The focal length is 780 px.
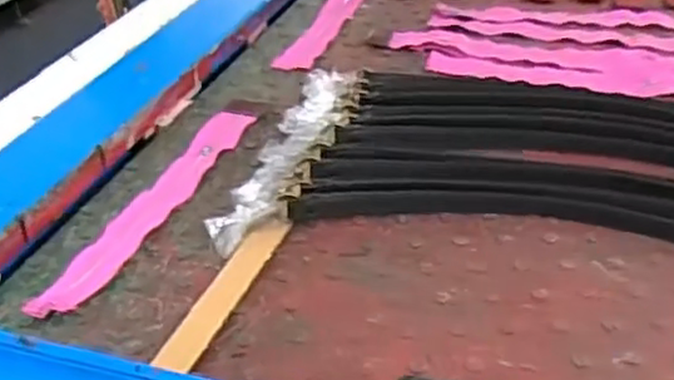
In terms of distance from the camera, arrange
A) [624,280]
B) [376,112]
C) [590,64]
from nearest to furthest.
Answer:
[624,280] < [376,112] < [590,64]

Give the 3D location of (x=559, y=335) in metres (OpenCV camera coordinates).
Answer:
(0.133, 0.087, 0.457)

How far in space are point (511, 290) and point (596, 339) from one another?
65 millimetres

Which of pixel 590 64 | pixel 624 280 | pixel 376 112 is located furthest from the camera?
pixel 590 64

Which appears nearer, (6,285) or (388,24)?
(6,285)

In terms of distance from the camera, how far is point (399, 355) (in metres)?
0.45

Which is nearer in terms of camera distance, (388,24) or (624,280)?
(624,280)

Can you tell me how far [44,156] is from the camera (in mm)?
606

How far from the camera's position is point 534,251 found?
53.0 cm

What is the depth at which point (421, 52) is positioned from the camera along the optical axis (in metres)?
0.81

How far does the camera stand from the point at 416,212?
57.5 cm

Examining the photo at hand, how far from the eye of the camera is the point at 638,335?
0.46 meters

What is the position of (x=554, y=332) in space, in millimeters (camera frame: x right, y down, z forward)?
(131, 86, 460)

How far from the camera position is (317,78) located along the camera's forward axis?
709 millimetres

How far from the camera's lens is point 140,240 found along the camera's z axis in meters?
0.55

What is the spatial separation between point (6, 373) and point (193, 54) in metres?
0.44

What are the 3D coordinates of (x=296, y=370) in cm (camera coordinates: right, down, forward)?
(-2.3, 10.3, 44.3)

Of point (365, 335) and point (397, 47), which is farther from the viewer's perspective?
point (397, 47)

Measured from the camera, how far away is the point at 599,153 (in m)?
0.63

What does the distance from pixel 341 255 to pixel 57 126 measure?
270 mm

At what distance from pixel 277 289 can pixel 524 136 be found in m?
0.26

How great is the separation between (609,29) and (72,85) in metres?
0.56

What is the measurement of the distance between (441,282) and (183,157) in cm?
24.4
